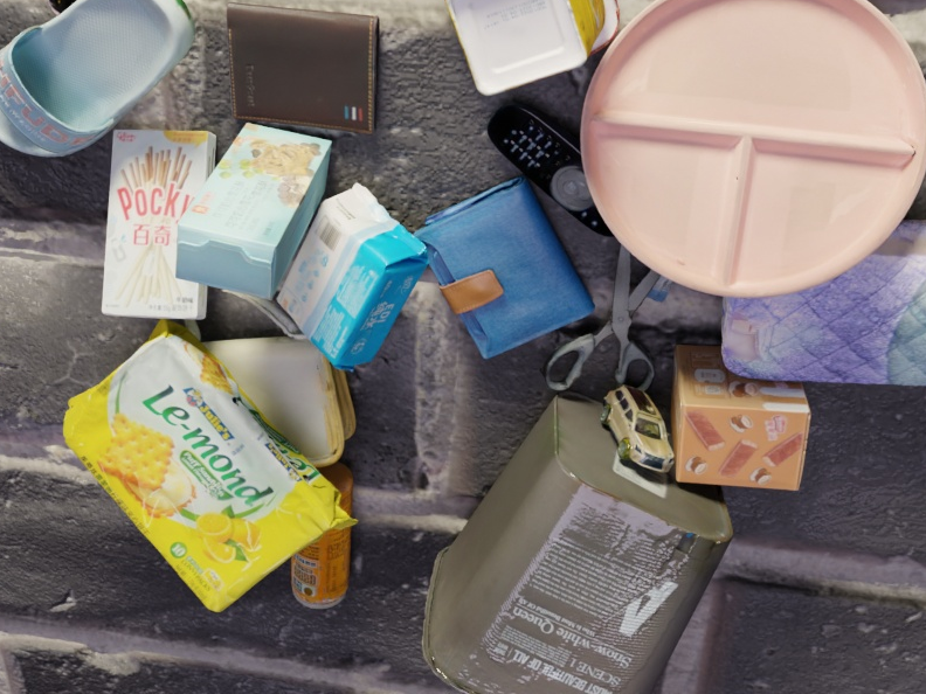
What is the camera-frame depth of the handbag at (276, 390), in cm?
97.0
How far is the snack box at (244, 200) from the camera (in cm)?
82.4
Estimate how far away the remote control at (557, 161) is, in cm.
83.3
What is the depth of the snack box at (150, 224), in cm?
89.4
